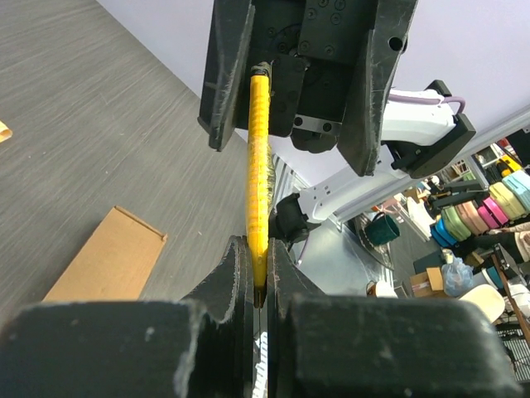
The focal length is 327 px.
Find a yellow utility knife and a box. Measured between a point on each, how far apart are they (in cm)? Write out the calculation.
Yellow utility knife: pixel (260, 166), depth ≈ 14.2 cm
Box: pixel (108, 261), depth ≈ 42.0 cm
Gap across the image ≈ 22.3 cm
Depth gap = 42.0 − 14.2 = 27.8 cm
Distance = √(gap across the image² + depth gap²) = √(22.3² + 27.8²) = 35.6 cm
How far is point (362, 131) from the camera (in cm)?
14.5
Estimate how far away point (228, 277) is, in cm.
9.7
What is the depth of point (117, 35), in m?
0.720
